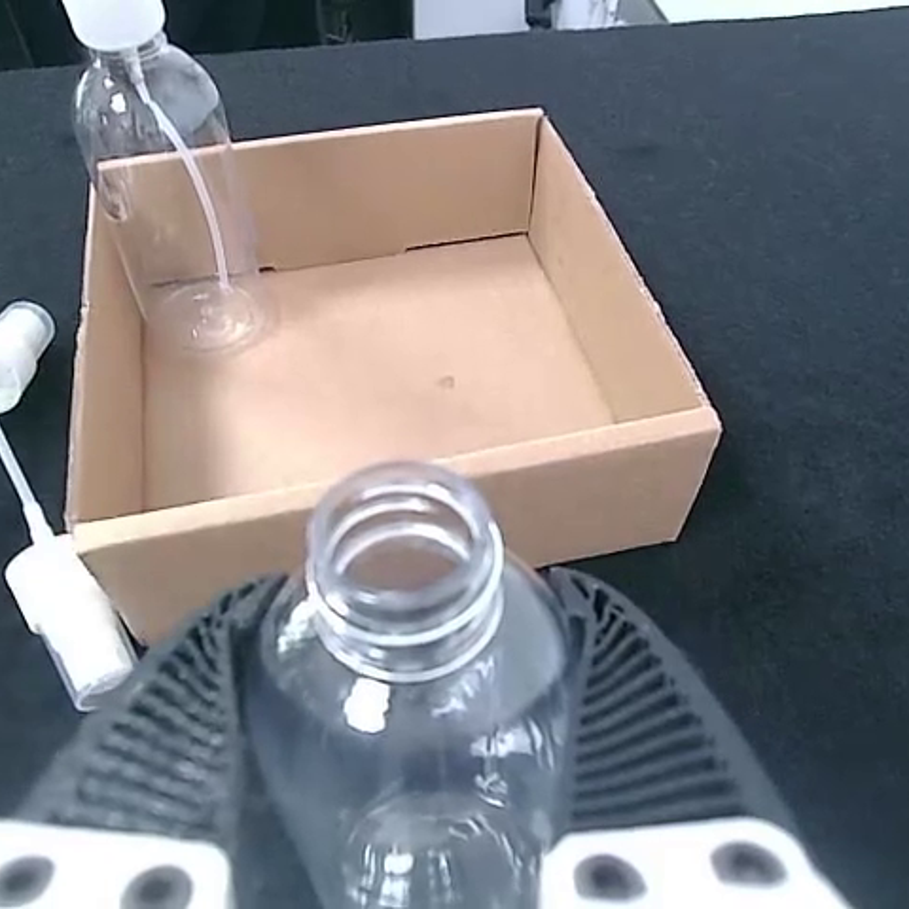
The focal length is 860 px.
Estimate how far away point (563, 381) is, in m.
0.27
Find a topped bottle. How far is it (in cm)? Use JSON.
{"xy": [152, 127], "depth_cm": 22.8}
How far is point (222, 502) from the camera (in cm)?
18.6
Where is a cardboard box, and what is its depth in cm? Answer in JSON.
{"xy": [472, 326], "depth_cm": 28.3}
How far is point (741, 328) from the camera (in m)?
0.28
